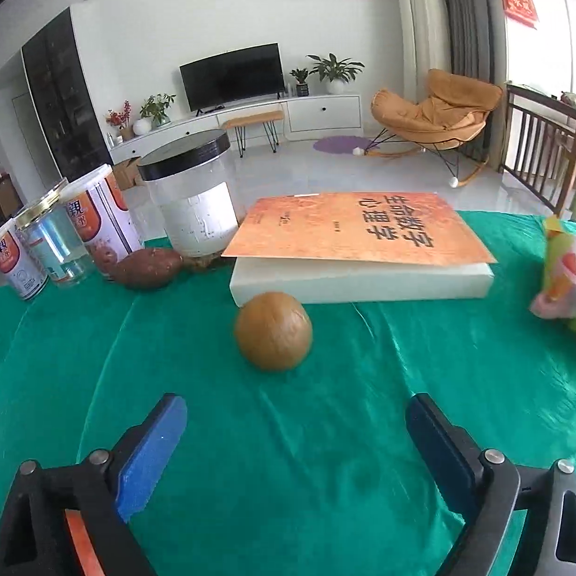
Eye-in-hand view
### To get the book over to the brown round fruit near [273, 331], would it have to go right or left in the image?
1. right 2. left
2

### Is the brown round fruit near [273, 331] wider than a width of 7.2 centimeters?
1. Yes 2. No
2

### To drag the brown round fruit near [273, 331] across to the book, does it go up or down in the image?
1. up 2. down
1

